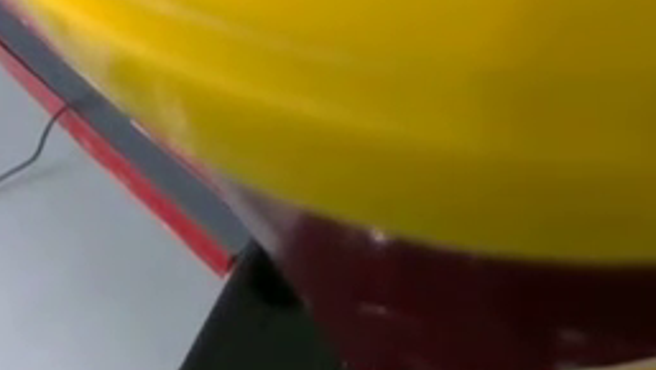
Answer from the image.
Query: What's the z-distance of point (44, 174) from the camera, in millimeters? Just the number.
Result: 1522
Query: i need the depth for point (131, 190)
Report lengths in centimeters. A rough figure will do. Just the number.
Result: 141
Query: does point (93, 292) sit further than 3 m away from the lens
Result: no
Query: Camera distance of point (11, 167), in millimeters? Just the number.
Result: 1525
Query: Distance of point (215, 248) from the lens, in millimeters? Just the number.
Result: 1261
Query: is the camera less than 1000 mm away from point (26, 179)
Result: no
